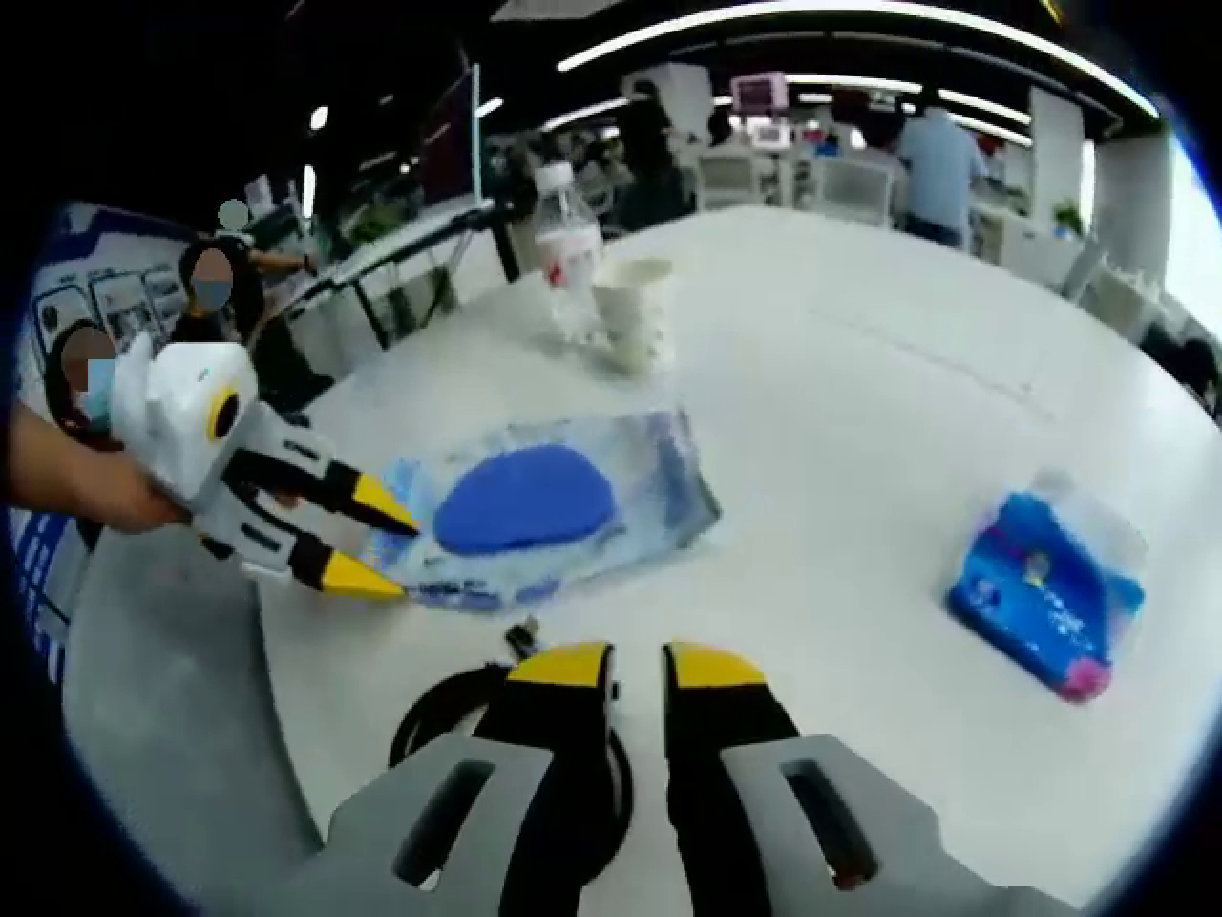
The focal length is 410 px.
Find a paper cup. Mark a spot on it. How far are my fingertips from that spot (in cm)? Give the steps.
Where the fingertips would meet: pixel (662, 630), depth ≈ 12.8 cm
Paper cup: pixel (634, 291), depth ≈ 26.8 cm
Forward = object depth − fingertip depth = 26.8 − 12.8 = 14.0 cm
Right of the fingertips ≈ -0.7 cm
Down from the fingertips ≈ -17.8 cm
Distance = √(forward² + right² + down²) = √(14.0² + (-0.7)² + (-17.8)²) = 22.7 cm
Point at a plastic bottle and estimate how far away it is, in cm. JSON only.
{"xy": [566, 230], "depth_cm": 30.5}
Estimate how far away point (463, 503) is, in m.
0.241
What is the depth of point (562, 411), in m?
0.309
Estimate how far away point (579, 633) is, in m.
0.180
